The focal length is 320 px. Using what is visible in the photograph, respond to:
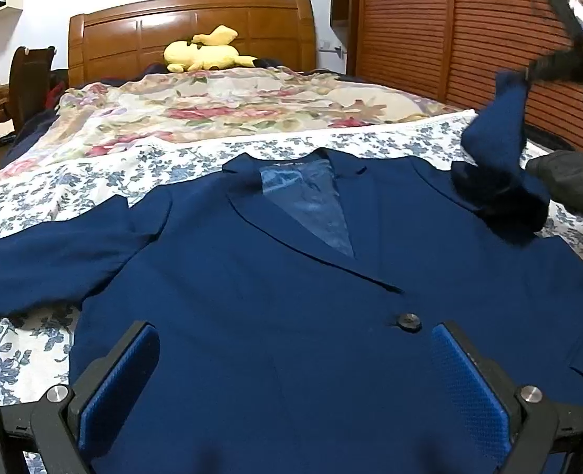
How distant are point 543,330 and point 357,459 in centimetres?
17.5

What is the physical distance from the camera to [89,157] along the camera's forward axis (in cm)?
54.8

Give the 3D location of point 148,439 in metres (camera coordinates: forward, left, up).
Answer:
(0.130, 0.073, -0.103)

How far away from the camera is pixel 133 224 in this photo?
0.297 m

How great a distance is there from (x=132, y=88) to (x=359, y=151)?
1125mm

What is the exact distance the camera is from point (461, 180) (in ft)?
1.266

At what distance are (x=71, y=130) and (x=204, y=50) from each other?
0.868 meters

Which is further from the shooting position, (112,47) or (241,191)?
(112,47)

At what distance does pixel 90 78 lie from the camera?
132.7cm

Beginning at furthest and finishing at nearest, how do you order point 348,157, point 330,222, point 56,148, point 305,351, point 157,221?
point 56,148
point 348,157
point 330,222
point 157,221
point 305,351

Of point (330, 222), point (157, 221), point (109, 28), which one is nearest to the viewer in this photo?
point (157, 221)

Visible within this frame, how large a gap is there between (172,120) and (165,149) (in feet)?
0.952

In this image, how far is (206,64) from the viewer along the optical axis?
1380 millimetres

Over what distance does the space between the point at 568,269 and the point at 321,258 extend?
0.834 feet

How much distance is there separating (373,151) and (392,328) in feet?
1.443

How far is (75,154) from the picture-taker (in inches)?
22.96

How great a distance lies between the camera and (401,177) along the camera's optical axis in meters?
0.449

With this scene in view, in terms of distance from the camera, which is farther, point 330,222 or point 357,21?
point 357,21

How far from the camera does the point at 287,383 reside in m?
0.171

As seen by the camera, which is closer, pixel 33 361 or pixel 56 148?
pixel 33 361

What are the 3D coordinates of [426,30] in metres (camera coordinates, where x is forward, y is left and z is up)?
(1.014, -0.531, 0.815)

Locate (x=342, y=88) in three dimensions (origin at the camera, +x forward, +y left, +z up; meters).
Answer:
(1.091, -0.186, 0.542)

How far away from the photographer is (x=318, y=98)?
103.3 cm
